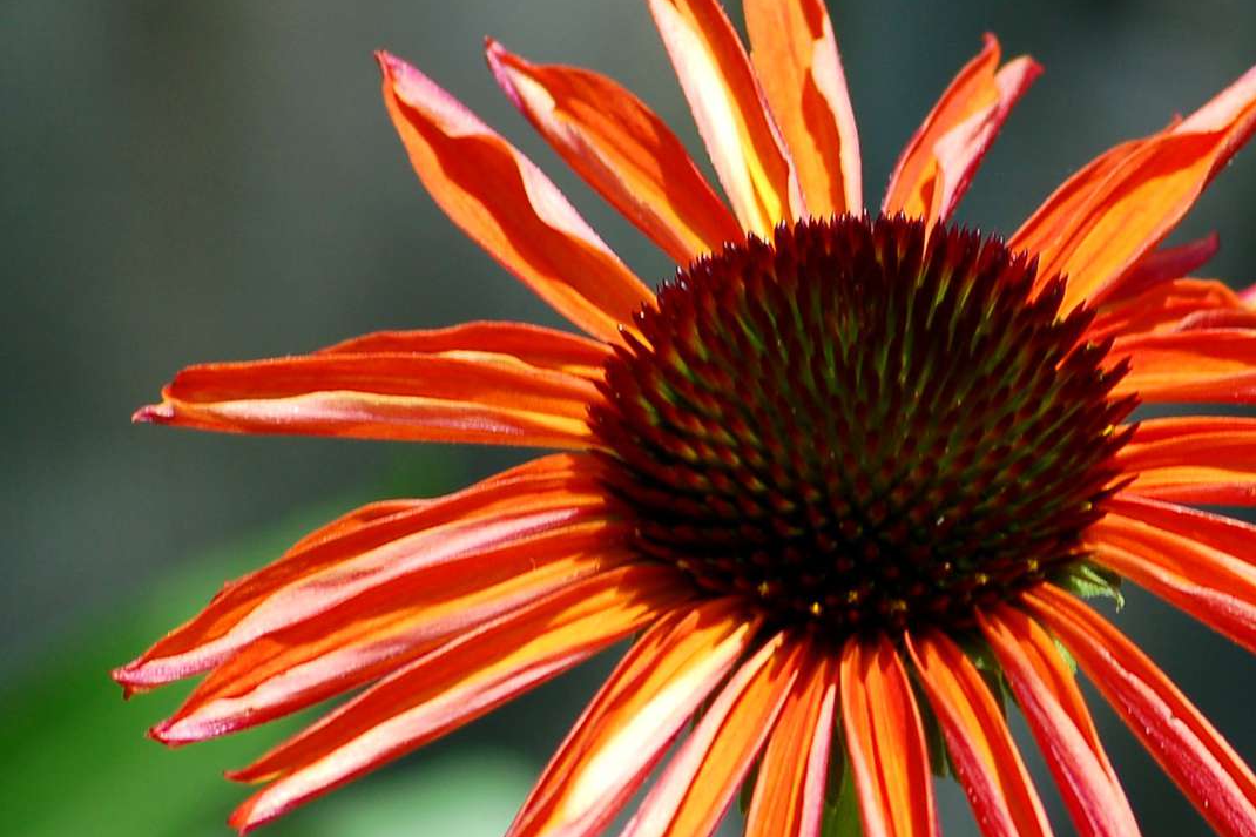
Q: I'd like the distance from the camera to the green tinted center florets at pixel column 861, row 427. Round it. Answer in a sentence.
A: The depth at the green tinted center florets at pixel column 861, row 427 is 8 inches.
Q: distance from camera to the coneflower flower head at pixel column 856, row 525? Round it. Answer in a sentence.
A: From the lens, the coneflower flower head at pixel column 856, row 525 is about 8 inches away.
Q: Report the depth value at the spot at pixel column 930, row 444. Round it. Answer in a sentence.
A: The range from the camera to the spot at pixel column 930, row 444 is 8 inches.
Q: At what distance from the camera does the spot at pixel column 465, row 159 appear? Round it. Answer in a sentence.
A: As far as I can tell, the spot at pixel column 465, row 159 is 8 inches from the camera.
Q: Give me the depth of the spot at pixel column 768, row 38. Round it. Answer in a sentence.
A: In this image, the depth of the spot at pixel column 768, row 38 is roughly 8 inches.
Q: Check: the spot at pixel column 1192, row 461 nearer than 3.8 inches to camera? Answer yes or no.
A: No
